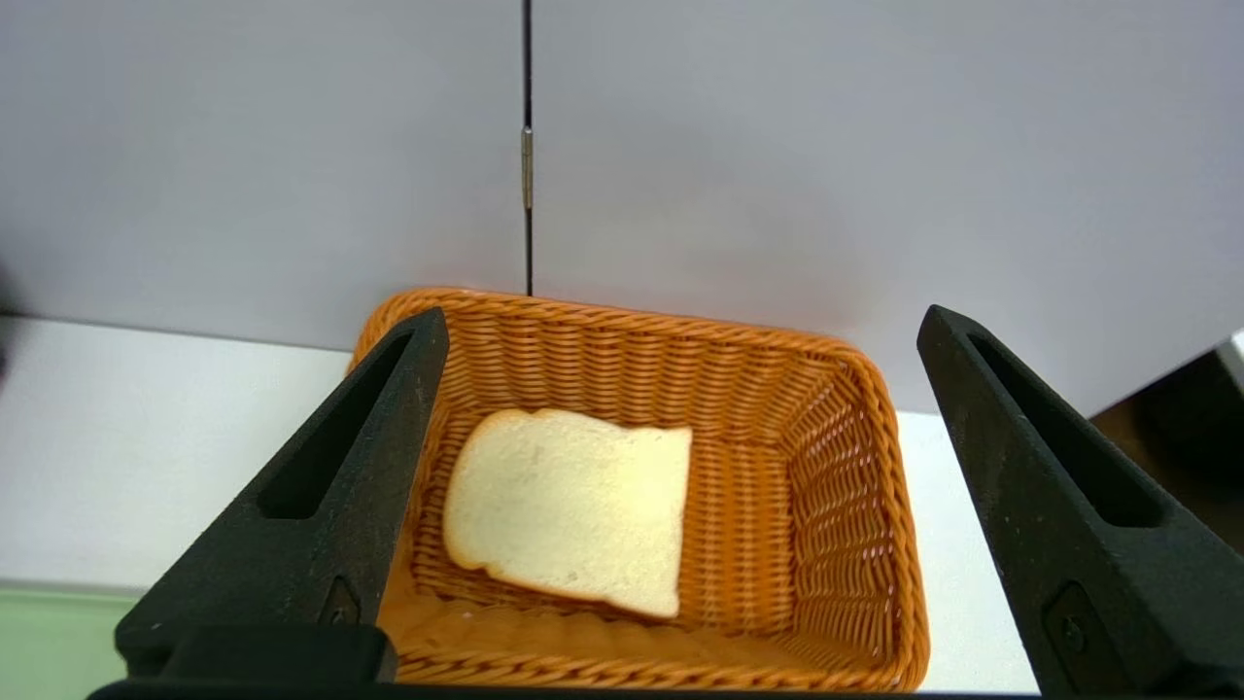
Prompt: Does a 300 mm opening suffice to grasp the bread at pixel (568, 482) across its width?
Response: yes

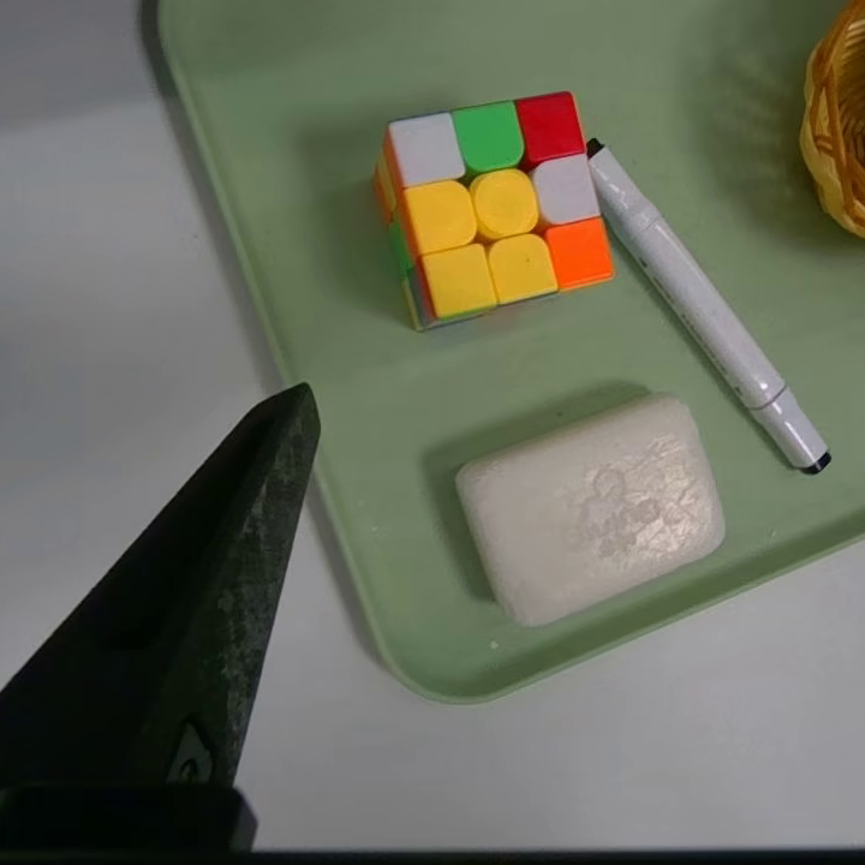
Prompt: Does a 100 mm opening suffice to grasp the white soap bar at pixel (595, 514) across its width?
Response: yes

